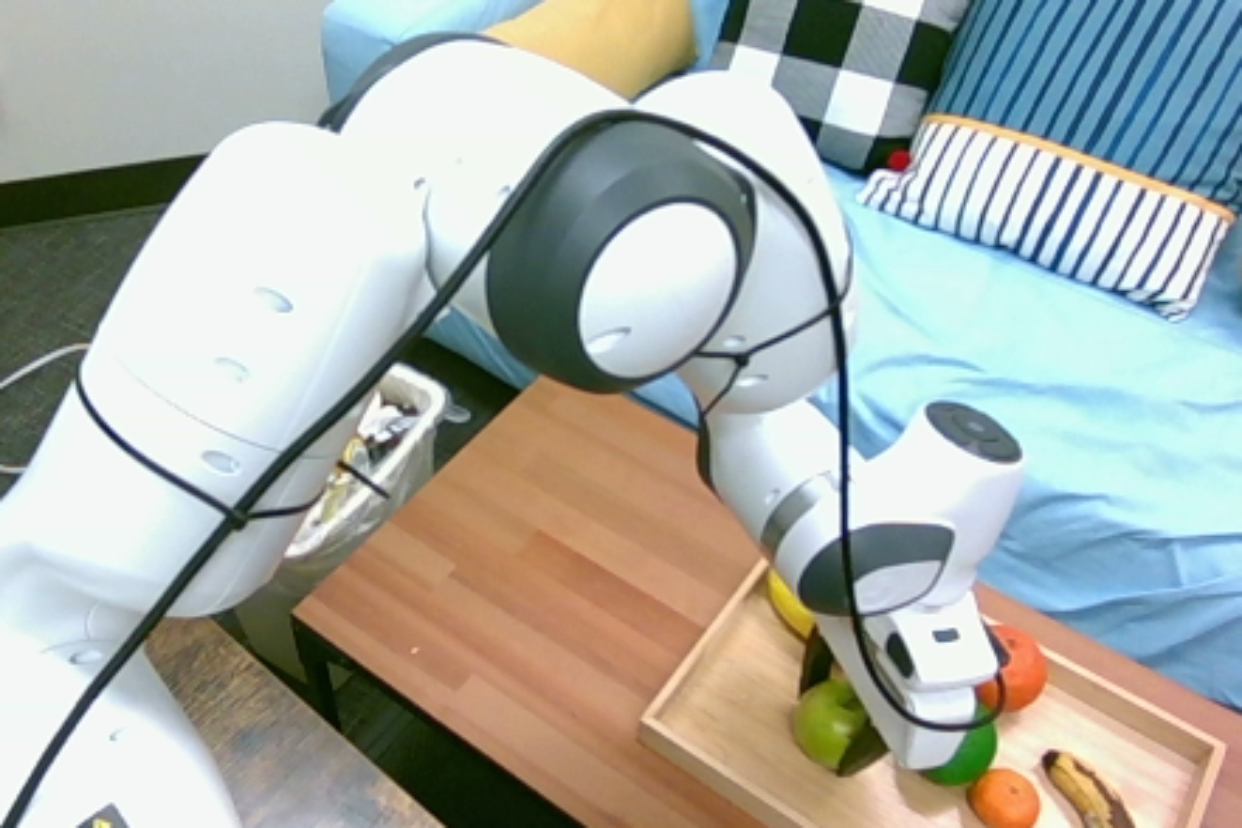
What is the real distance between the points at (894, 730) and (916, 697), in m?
0.057
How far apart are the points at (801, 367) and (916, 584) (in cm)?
25.2
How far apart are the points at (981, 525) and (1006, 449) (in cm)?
5.6
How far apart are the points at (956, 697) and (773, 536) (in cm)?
18.4
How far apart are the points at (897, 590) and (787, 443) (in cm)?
11.8
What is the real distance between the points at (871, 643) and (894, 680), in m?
0.036
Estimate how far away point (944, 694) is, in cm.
78.0
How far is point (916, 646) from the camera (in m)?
0.774
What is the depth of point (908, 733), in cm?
80.7
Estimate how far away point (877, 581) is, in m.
0.707
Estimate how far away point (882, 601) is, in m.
0.723
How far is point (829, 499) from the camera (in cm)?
71.8
